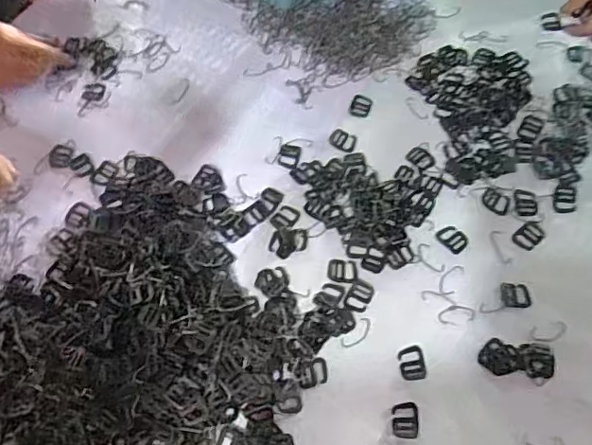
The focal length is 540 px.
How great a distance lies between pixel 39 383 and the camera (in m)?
0.54

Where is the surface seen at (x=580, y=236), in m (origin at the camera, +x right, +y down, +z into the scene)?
(0.314, 0.015, 0.593)

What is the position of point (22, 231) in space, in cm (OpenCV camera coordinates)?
(-32.4, 1.1, 63.5)

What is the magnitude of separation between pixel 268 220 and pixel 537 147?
335 millimetres

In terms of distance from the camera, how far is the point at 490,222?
0.61 m

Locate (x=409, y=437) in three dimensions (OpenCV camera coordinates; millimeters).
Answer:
(109, 207, 517)

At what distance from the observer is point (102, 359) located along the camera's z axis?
53.4 centimetres

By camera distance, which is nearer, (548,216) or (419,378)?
(419,378)

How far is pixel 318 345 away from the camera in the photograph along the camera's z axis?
55.3 cm

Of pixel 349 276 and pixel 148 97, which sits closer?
pixel 349 276

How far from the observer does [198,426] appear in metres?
0.52

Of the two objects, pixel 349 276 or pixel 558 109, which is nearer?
pixel 349 276

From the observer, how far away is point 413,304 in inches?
22.46

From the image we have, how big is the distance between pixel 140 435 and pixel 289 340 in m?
0.17

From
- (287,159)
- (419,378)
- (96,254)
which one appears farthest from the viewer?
(287,159)

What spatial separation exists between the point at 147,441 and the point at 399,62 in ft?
1.79

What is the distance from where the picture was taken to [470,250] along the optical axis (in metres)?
0.59

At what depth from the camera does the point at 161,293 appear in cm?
55.3

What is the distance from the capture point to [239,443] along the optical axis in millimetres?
514

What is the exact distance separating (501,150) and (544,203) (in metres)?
0.08

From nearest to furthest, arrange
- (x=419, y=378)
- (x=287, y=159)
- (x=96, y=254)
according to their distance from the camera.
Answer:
(x=419, y=378) < (x=96, y=254) < (x=287, y=159)

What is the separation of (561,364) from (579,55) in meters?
0.41

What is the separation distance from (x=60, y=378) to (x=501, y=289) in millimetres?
462
